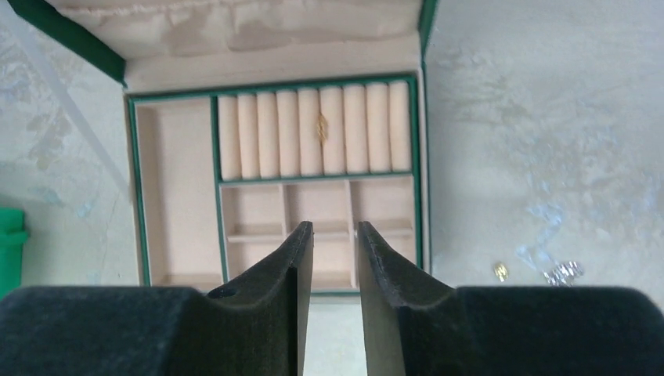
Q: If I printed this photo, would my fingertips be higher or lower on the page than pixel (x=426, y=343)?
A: higher
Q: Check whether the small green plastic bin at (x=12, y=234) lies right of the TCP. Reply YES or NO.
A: NO
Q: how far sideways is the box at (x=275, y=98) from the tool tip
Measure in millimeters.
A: left 44
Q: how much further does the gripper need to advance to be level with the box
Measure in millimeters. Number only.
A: 127
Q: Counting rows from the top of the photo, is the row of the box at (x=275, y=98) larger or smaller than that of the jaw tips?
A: smaller
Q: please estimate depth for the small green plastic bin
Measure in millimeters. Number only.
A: 323
